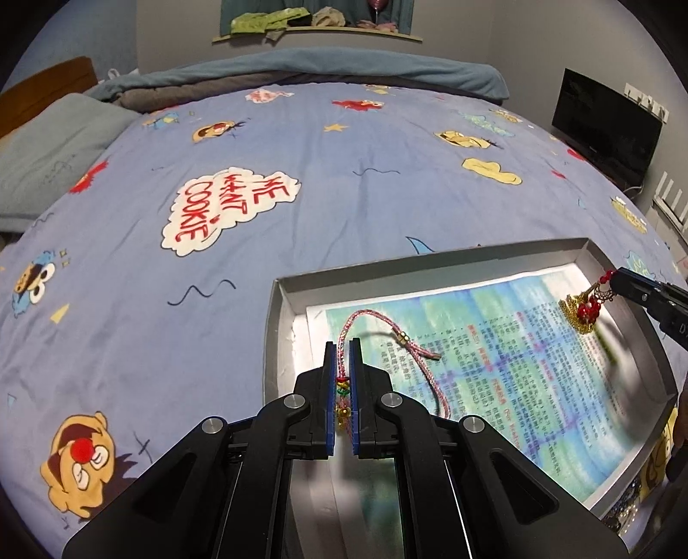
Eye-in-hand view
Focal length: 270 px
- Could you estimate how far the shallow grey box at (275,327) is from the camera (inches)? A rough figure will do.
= 5
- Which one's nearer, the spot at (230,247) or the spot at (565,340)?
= spot at (565,340)
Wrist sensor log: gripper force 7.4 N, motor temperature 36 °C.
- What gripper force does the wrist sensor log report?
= 7.4 N
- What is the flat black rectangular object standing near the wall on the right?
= It looks like a television or monitor screen.
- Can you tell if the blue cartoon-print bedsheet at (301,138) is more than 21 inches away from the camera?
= Nope
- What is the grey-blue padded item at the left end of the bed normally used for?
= Resting your head on
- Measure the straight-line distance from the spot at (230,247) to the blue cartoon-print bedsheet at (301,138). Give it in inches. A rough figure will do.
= 10
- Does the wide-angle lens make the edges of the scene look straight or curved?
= The wide-angle lens makes the scene look curved, with dark rounded corners.
